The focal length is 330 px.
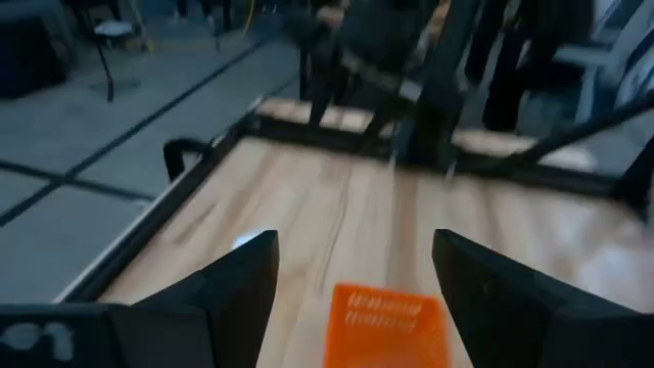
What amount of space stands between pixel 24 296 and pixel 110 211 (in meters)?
0.50

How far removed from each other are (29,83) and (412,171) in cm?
329.3

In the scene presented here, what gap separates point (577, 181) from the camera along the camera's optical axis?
611mm

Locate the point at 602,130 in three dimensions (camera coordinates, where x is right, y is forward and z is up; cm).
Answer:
(43.1, 51.7, 8.9)

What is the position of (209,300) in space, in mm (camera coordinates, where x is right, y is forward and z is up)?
(-23, 62, -21)

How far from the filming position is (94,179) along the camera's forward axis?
1.82m

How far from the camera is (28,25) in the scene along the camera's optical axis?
2.48m

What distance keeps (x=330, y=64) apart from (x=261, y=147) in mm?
370

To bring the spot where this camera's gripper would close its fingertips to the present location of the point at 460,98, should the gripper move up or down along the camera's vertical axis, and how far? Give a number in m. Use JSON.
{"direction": "up", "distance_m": 0.101}

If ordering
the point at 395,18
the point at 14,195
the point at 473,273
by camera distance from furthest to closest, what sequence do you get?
1. the point at 14,195
2. the point at 395,18
3. the point at 473,273

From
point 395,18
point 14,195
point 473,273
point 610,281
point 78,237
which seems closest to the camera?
point 473,273

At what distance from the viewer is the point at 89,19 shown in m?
3.46

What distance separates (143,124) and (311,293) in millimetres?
2401

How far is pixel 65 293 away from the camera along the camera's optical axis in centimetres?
36.1

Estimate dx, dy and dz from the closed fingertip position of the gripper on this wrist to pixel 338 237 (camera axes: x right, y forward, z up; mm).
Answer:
(4, 371, -54)

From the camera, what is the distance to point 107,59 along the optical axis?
3306 mm

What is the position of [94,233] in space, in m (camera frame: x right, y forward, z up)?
(-1.083, 1.511, -0.215)

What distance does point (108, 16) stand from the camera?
399.0cm

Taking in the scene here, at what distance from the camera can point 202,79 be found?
309.0 centimetres

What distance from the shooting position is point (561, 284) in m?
0.07

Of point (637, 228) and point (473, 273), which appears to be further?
point (637, 228)

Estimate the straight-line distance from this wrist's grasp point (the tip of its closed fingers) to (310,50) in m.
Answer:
0.25

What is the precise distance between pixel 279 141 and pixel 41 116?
8.523 ft

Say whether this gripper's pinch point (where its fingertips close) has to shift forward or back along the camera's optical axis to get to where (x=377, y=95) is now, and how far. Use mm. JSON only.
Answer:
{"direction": "forward", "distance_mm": 208}

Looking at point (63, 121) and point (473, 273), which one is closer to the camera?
point (473, 273)

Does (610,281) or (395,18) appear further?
(610,281)

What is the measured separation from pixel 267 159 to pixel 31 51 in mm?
3090
